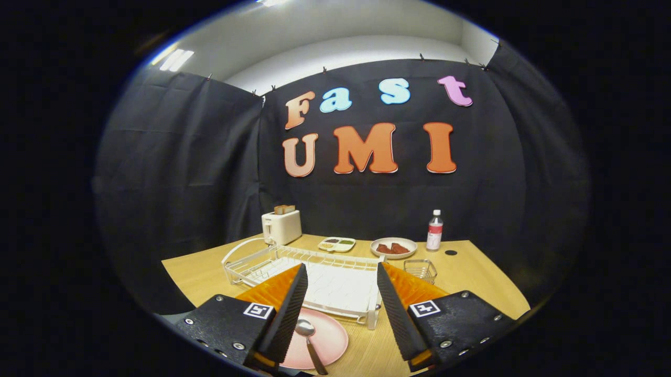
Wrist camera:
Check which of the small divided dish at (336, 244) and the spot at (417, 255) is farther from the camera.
I think the small divided dish at (336, 244).
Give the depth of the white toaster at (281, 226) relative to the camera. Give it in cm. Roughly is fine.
It's about 68 cm away.
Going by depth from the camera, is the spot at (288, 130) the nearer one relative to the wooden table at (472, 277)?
nope
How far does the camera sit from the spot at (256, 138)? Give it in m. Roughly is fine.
About 1.17 m from the camera.
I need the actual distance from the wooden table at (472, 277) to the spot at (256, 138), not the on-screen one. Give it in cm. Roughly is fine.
Estimated: 155 cm.
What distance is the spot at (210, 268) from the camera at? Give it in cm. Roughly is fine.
Close to 41 cm.
